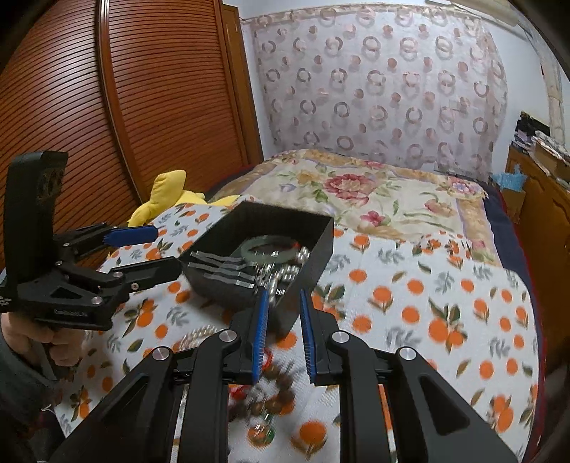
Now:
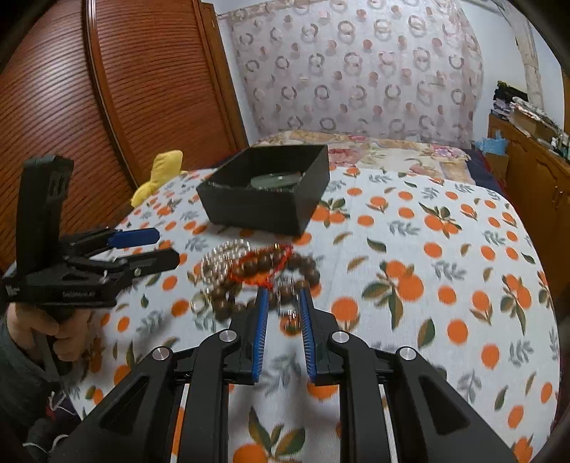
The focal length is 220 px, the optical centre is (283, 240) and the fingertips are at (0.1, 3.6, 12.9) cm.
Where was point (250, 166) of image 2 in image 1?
[245, 224]
